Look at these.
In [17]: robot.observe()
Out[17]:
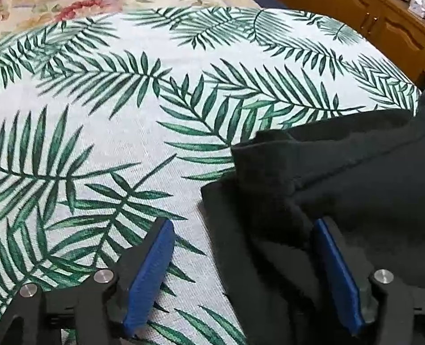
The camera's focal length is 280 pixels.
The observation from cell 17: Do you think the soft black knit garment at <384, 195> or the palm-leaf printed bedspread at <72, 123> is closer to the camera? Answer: The soft black knit garment
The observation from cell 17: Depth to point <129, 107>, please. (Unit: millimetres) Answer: 179 mm
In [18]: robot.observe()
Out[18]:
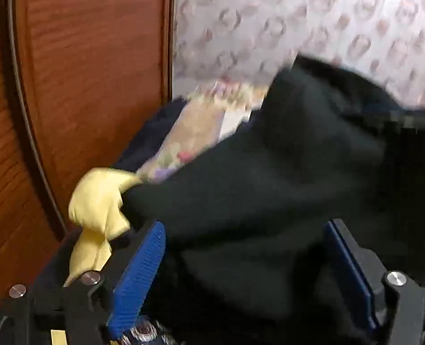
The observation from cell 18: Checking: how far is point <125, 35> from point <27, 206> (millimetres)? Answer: 556 mm
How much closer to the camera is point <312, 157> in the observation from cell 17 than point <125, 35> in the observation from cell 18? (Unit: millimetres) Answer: 621 mm
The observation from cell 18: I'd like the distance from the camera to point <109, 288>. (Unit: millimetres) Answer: 76 mm
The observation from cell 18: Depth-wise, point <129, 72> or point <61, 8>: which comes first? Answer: Point <61, 8>
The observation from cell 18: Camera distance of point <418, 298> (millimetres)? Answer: 57 mm
